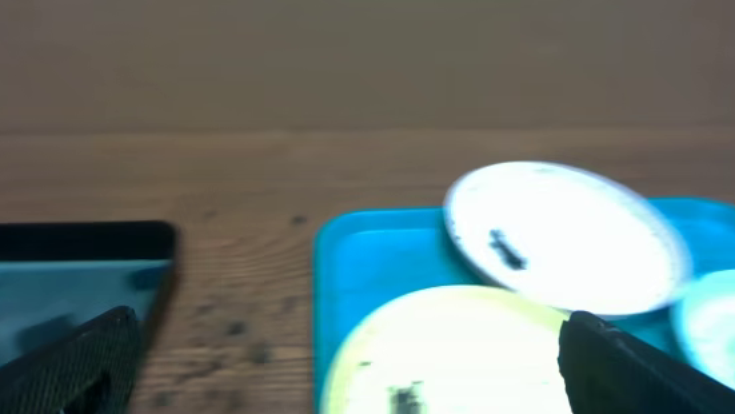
> Tell me the sideways distance I'd have to cover to line up with the white plate at (563,237). (Unit: cm) Use signs: + is right.
+18.8
> I'm aiming for the yellow-green plate at (458,345): left or right from here?
right
> How far does the hand need to go straight ahead to be even with the white plate at (563,237) in cm?
24.9
> Along the approach direction, how far must the gripper still advance to reach the tray at (356,257) in cm?
23.5
> Which side of the fingers is the tray at (356,257) on, and how far over in cm? Count right as positive.
+0.6
> How far must I push the gripper forward so the fingertips line up with the yellow-green plate at (458,345) in cm?
14.2
